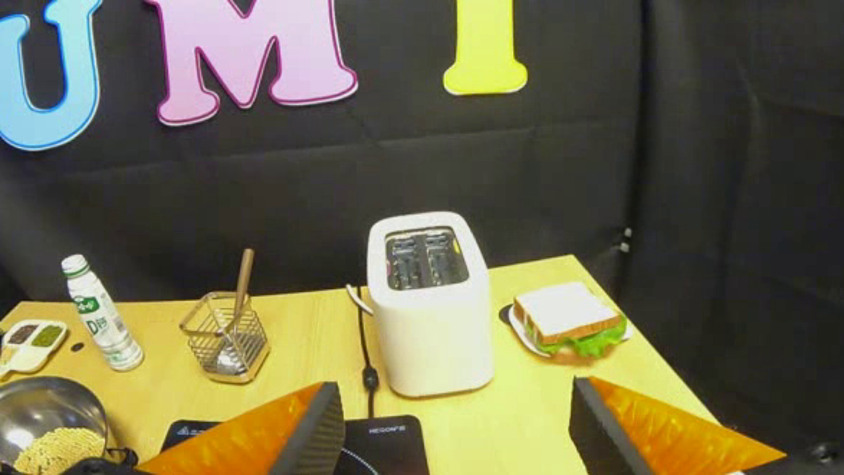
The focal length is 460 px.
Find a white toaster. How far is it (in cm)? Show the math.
Pixel: (426, 268)
Opposite edges: (372, 311), (489, 296)
Size in the image = √((489 − 372)² + (311 − 296)²) = 118 px
Actual size ≈ 11.8 cm
Distance from the camera = focal length × actual size / size in the image = 460 × 11.8 / 118 = 46.0 cm
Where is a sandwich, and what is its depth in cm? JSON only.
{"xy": [572, 321], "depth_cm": 51.9}
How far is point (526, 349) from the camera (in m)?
0.55
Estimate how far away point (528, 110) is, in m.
0.90
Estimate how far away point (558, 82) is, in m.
0.90
